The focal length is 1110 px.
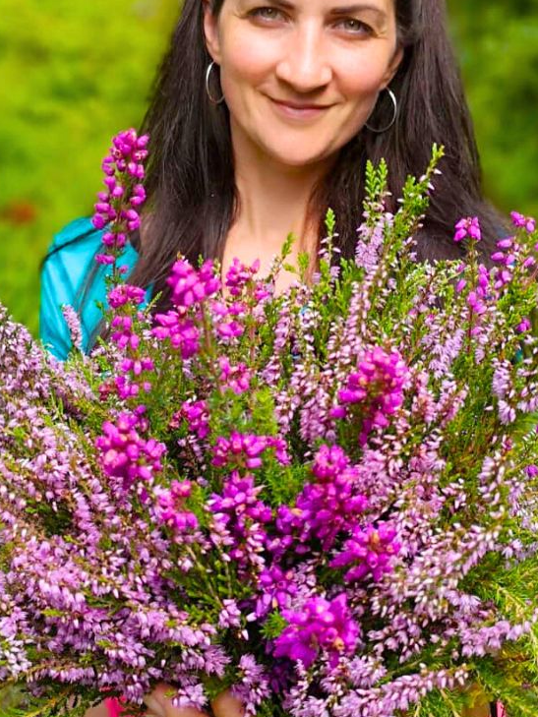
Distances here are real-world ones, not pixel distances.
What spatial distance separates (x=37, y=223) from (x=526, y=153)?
175 inches

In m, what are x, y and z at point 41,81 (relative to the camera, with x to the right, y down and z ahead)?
(-2.36, -2.88, 11.39)

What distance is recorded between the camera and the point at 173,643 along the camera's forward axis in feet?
4.43

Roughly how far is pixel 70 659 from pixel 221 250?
3.84ft

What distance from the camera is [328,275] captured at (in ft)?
4.89

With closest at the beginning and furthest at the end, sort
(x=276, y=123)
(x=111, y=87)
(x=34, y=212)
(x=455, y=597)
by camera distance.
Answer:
(x=455, y=597) → (x=276, y=123) → (x=34, y=212) → (x=111, y=87)

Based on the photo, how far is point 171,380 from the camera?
4.61 feet

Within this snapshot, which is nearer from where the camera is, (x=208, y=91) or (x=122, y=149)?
(x=122, y=149)

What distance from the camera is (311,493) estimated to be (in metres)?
1.29

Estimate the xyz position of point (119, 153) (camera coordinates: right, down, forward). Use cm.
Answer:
(-20, -28, 149)

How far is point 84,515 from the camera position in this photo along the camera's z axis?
1.34m

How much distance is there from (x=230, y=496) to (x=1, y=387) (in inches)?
15.8

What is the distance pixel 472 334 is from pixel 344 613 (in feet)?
1.25

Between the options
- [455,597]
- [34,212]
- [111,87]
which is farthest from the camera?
[111,87]

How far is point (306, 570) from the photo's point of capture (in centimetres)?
139

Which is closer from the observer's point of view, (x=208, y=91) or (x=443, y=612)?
(x=443, y=612)

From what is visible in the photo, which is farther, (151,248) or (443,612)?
(151,248)

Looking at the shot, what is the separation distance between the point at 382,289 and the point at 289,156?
798mm

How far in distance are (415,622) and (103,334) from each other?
74cm

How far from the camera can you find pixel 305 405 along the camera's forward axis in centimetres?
137

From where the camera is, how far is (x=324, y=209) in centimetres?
237

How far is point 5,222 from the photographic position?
23.9ft

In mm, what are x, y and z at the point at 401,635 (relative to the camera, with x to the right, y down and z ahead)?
(154, 321, 1314)
